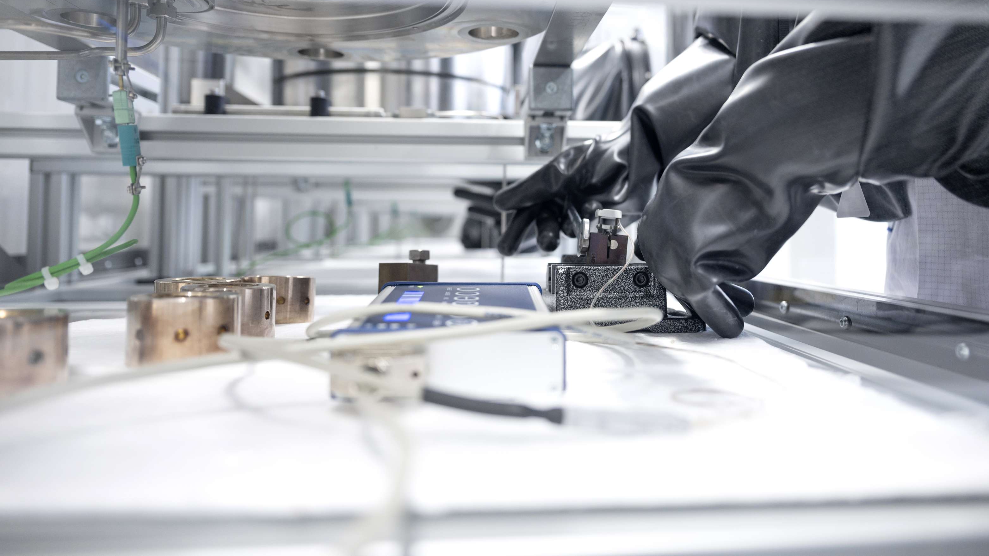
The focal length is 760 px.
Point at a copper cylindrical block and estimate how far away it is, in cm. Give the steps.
Location: (176, 326)
Edges: (126, 338), (237, 308)
Apparent span = √((237 - 126)² + (338 - 308)²) = 115 px
Real span ≈ 6.7 cm
Distance = focal length · real span / apparent span = 760 · 6.7 / 115 = 44.3 cm
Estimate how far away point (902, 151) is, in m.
0.477
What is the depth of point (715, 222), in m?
0.523
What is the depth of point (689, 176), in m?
0.531
